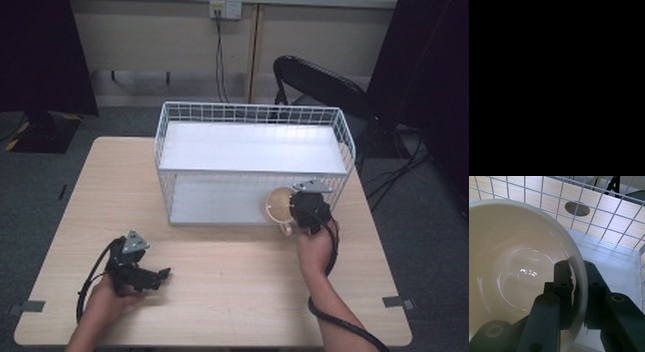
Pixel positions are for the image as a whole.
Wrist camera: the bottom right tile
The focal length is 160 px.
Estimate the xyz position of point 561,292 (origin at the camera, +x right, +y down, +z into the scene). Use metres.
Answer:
(0.002, 0.015, 0.080)

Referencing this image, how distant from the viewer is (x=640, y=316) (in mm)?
60

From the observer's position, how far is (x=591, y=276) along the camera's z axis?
0.297ft

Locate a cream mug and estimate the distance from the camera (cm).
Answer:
(491, 275), 17.1 cm

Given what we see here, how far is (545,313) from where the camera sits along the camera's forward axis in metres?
0.06

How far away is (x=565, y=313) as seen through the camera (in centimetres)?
8.0

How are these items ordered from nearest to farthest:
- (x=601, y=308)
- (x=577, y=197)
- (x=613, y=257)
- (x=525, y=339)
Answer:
(x=525, y=339) → (x=601, y=308) → (x=613, y=257) → (x=577, y=197)

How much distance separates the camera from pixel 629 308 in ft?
0.21

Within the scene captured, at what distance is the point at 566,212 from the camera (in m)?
0.29

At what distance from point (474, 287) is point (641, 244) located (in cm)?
24.6

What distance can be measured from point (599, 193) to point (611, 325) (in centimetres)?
34.2

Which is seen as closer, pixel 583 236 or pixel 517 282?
pixel 517 282

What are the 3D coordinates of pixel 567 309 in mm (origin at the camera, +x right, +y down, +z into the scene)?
(5, 23, 80)

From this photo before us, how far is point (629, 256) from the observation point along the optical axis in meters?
0.23

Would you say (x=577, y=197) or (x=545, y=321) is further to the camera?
(x=577, y=197)

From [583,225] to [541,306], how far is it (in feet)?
0.72

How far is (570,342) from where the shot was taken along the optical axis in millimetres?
81

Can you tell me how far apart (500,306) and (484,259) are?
5.1cm
